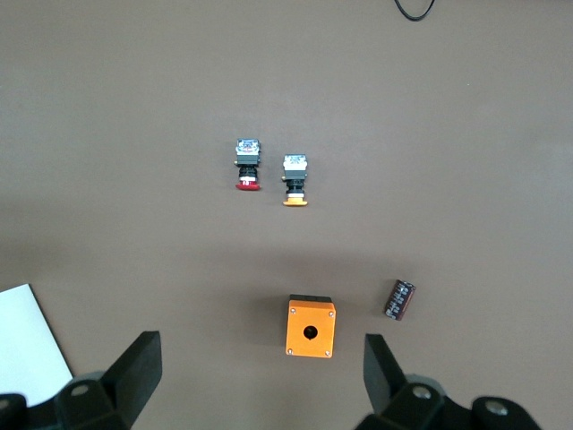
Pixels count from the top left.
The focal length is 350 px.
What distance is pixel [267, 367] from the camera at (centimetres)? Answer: 60 cm
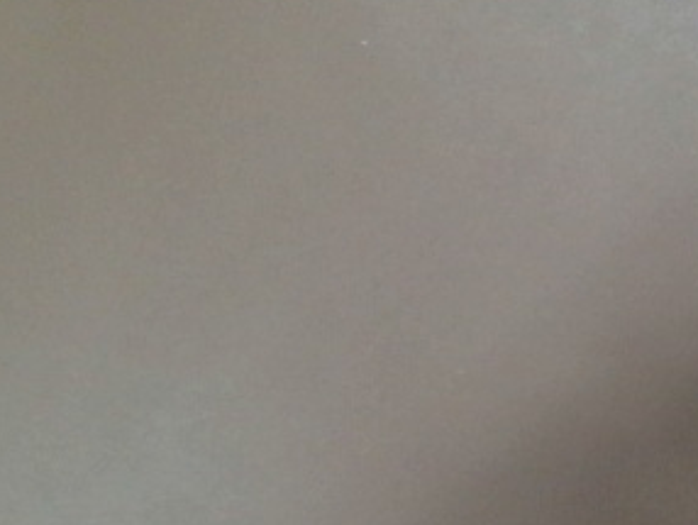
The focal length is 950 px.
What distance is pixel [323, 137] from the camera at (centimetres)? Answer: 48 cm
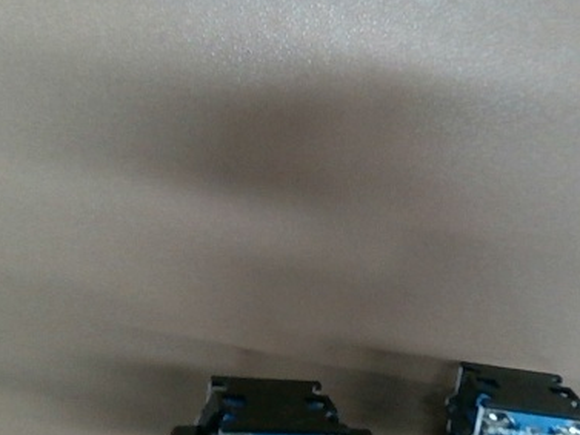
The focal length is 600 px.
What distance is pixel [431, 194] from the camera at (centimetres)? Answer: 18 cm
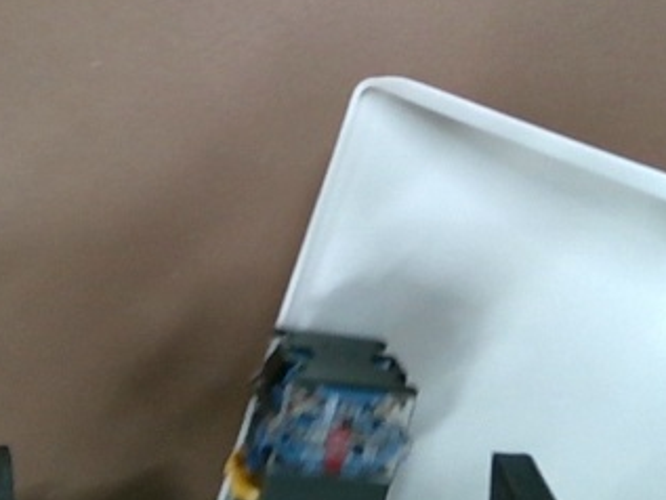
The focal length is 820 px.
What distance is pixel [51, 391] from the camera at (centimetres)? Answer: 33 cm
